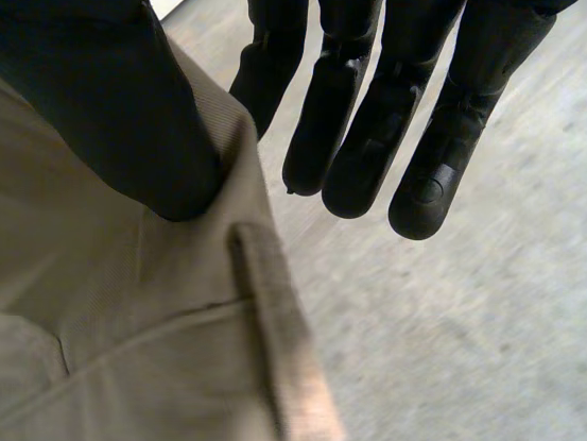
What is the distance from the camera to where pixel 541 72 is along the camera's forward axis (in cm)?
75.3

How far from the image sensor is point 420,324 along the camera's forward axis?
0.667m

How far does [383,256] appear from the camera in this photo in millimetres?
709

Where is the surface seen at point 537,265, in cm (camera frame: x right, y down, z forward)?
(38.7, 7.1, 66.3)

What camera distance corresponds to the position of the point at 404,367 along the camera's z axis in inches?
25.71

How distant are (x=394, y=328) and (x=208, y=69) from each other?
635mm

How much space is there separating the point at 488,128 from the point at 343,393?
51.8cm

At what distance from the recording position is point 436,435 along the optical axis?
0.618 m

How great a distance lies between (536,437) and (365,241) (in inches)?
14.86

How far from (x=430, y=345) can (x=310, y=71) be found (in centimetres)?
54.6

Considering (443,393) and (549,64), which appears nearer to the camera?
(443,393)

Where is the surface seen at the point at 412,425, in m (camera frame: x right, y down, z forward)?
(0.180, 0.310, 0.627)

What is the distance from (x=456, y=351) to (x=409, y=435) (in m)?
0.146

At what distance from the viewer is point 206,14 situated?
3.041 ft

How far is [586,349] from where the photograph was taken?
2.025ft

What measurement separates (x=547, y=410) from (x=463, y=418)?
118 millimetres

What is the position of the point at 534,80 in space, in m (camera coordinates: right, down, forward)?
(0.431, -0.250, 0.751)

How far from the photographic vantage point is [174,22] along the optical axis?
93.7 cm

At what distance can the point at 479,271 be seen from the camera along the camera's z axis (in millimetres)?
675
